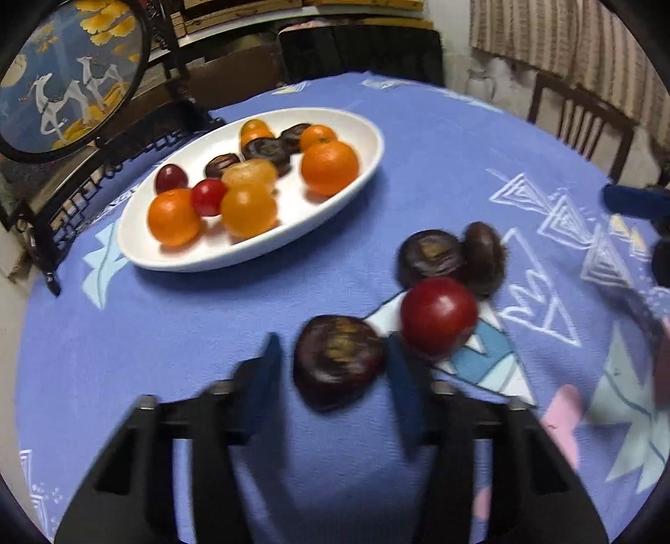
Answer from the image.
Any idea how wide the dark brown wrinkled fruit @ <338, 355> is?
[A] 1.6 inches
[B] 1.0 inches
[A]

depth check: the red fruit @ <438, 310> vs the white oval plate @ <210, 255>, which is farther
[A] the red fruit
[B] the white oval plate
[B]

What is the distance between the camera and the blue patterned cloth @ <112, 327>?
[A] 12.0 inches
[B] 5.9 inches
[B]

What distance is the dark brown wrinkled fruit @ <338, 355> from the camera at?
[A] 8.6 inches
[B] 2.0 inches
[C] 4.1 inches
[C]

